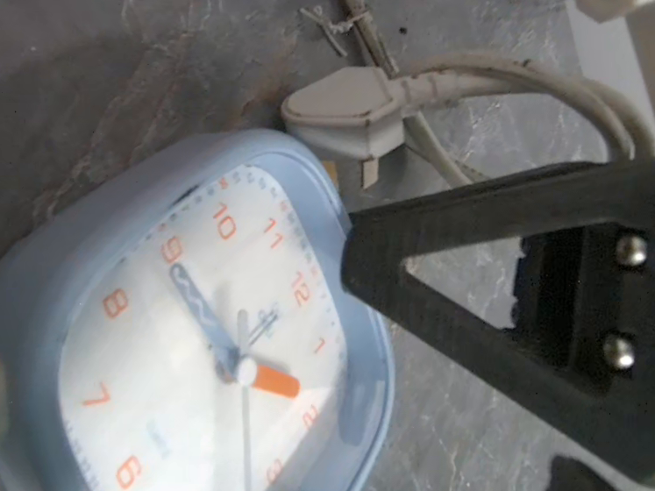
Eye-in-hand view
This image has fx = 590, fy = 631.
### Need the farther of the point at (17, 484) and the point at (651, 10) from the camera.
point at (651, 10)

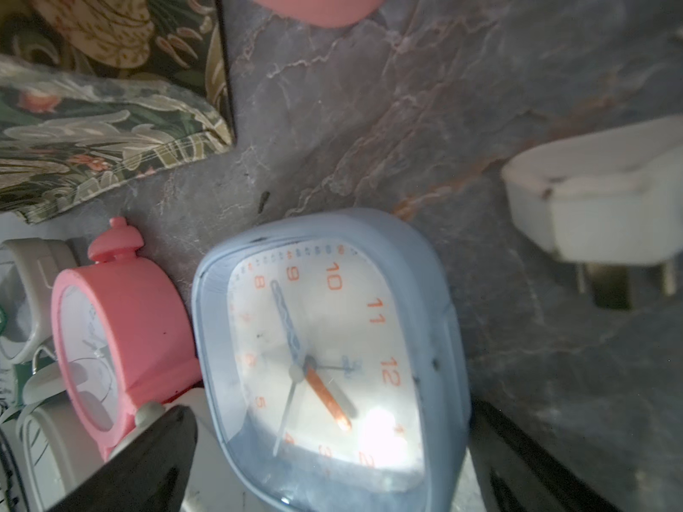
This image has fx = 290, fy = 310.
### Need the farther of the point at (23, 214) and the point at (154, 221) from the camera.
point at (23, 214)

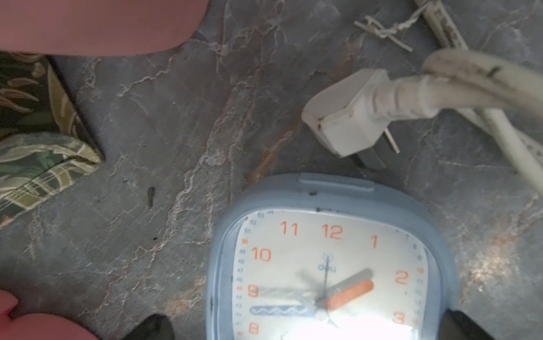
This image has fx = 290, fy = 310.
### Need the farther of the point at (203, 60) and the point at (498, 60) from the camera.
point at (203, 60)

